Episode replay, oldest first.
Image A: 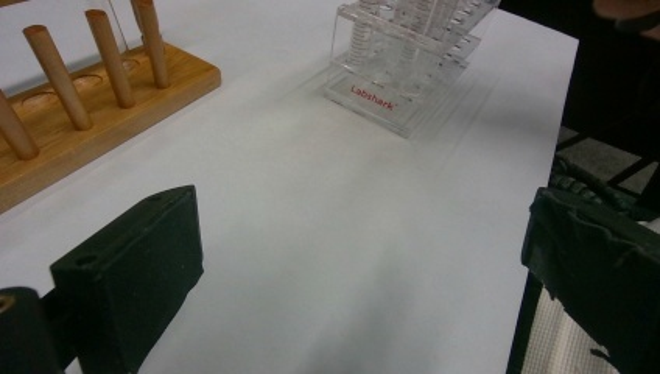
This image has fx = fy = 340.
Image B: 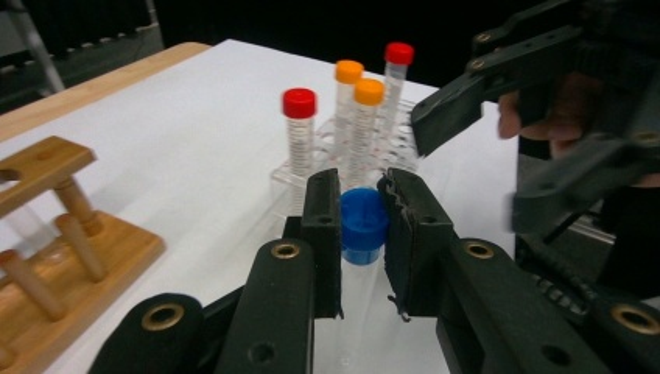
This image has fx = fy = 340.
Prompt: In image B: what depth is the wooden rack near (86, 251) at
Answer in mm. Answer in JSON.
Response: {"result_mm": 203}

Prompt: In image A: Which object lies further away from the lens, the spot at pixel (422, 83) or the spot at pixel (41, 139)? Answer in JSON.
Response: {"result": "spot at pixel (422, 83)"}

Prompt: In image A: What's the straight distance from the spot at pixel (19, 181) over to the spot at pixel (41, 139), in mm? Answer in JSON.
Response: {"result_mm": 30}

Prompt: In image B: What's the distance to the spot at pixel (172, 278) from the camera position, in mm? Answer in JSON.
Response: {"result_mm": 245}

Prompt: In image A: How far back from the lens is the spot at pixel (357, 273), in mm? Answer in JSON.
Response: {"result_mm": 180}

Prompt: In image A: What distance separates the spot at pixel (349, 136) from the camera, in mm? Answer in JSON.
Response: {"result_mm": 255}

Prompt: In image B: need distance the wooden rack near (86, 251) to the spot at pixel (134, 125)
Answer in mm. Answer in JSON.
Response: {"result_mm": 229}

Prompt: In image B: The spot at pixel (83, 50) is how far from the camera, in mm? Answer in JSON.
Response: {"result_mm": 2014}

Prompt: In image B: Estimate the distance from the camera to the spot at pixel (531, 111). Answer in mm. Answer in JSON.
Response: {"result_mm": 181}

